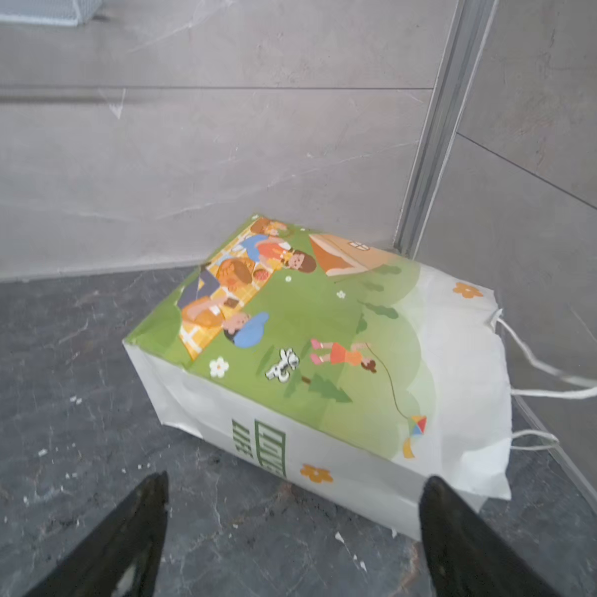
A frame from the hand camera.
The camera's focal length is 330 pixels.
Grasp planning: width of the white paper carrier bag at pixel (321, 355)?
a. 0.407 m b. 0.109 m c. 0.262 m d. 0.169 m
c
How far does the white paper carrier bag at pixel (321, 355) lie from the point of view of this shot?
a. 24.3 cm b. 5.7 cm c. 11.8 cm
a
